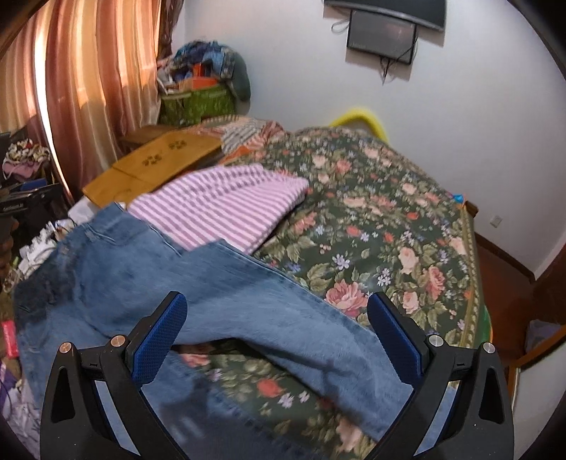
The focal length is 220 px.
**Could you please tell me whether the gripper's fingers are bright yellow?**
No, the gripper's fingers are black and blue.

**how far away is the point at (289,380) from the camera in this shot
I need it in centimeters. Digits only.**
18.3

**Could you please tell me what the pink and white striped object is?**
A pillow

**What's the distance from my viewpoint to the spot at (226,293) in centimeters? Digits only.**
24.2

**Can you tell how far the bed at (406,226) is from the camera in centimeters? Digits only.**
35.8

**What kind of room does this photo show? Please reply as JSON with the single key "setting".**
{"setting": "bedroom"}

